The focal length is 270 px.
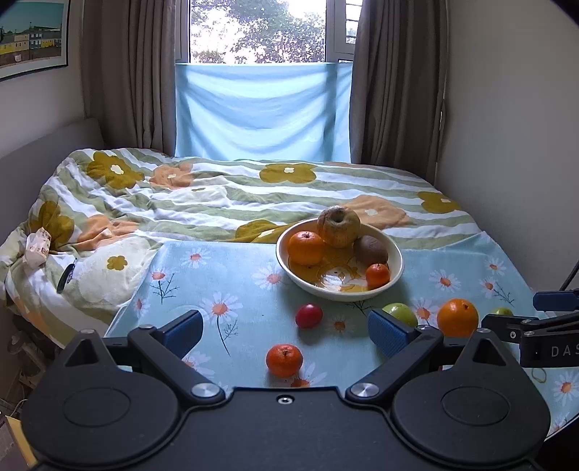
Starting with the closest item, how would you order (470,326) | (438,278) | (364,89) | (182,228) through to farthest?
(470,326) < (438,278) < (182,228) < (364,89)

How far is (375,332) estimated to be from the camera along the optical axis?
126mm

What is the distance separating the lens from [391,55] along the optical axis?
110.3cm

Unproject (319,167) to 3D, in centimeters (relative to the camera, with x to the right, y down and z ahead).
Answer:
(16.3, -40.0, 123.8)

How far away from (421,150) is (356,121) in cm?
43.5

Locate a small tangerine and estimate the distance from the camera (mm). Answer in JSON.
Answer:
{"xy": [284, 361], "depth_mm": 260}

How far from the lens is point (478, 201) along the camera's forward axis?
1.021 m

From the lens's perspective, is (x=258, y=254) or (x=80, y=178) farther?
(x=80, y=178)

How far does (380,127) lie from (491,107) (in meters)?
0.682

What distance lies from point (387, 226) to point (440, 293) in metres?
0.528

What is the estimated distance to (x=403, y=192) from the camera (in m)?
1.117

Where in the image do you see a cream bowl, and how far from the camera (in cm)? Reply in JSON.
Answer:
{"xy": [396, 270], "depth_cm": 37.6}

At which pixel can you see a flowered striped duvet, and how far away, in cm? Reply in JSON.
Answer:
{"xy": [217, 196], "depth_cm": 104.2}

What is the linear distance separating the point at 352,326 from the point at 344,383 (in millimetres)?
84

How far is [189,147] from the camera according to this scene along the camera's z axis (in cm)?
160.4

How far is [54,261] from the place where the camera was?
67.8cm

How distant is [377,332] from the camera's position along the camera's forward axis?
0.407 feet

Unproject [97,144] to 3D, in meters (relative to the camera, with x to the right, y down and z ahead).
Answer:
(-1.164, -0.663, 1.275)

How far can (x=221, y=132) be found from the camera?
155.3cm

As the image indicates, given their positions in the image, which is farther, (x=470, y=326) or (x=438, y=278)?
(x=438, y=278)
